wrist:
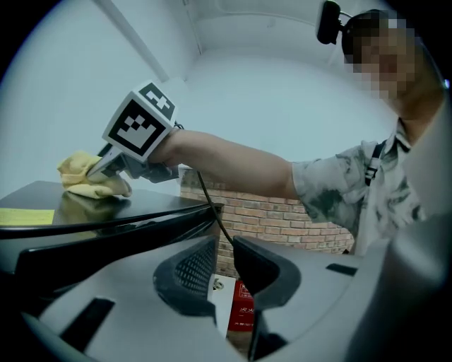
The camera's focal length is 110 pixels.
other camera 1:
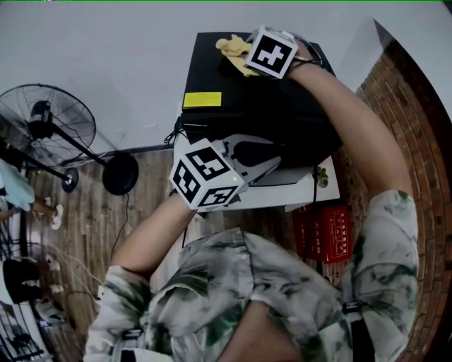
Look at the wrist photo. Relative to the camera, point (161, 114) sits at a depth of 10.0 cm.
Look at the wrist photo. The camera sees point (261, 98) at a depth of 70.7 cm.
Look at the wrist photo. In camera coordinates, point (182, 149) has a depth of 16.2 cm.
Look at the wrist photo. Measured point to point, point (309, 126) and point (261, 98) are 43.3 cm apart.
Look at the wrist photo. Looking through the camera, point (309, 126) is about 62.8 cm away.
